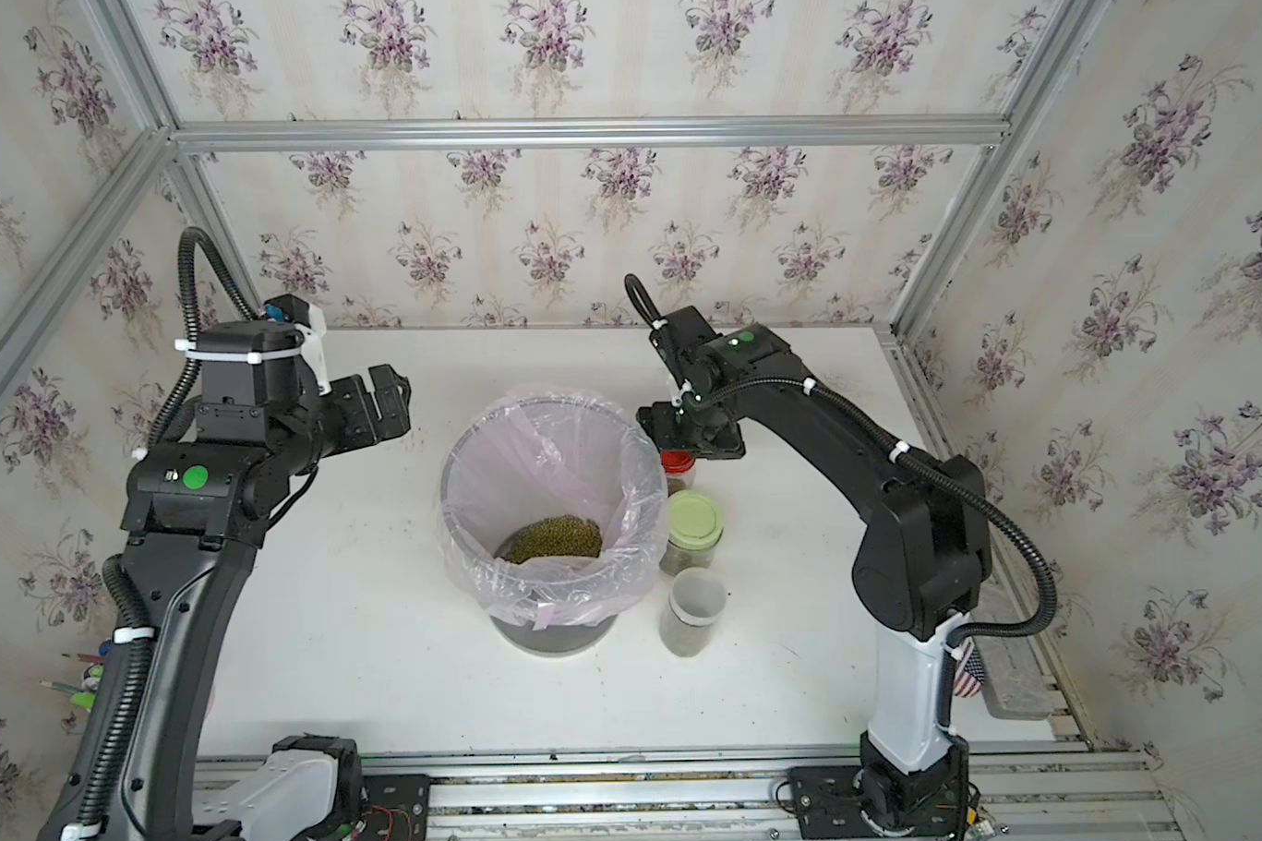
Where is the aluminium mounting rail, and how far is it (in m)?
(533, 802), 0.763 m
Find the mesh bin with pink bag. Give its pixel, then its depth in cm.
(552, 516), 95.2 cm
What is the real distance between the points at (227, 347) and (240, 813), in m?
0.336
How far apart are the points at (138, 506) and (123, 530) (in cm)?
1.6
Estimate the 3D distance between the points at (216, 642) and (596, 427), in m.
0.449
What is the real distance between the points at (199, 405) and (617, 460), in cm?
42.0
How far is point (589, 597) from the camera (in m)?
0.622
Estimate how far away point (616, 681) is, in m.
0.844
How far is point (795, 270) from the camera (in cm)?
120.0
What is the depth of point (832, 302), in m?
1.257
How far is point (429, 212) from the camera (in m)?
1.097
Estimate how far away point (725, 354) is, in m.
0.654
